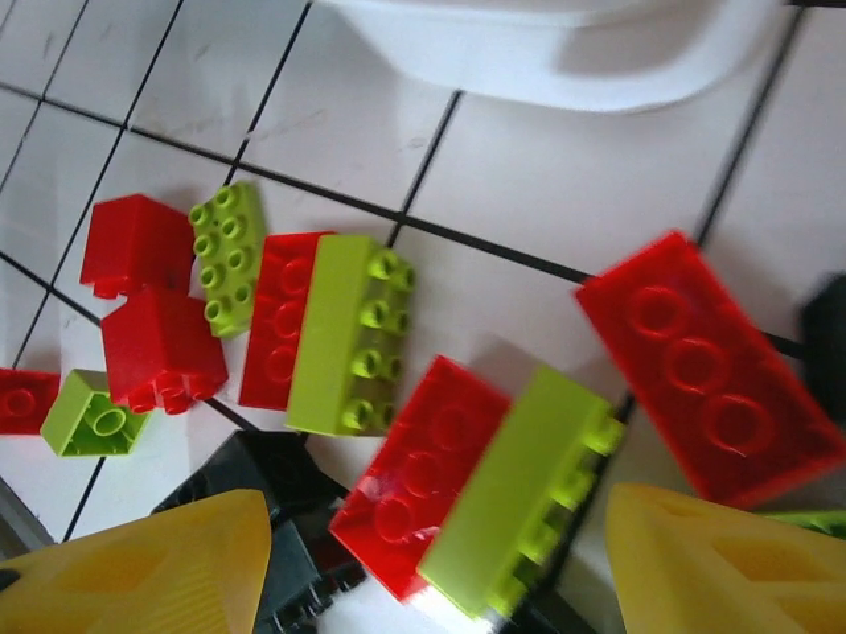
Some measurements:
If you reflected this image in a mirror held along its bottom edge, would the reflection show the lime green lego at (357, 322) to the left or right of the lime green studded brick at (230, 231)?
Right.

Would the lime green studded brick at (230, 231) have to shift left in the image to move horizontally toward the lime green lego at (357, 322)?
No.

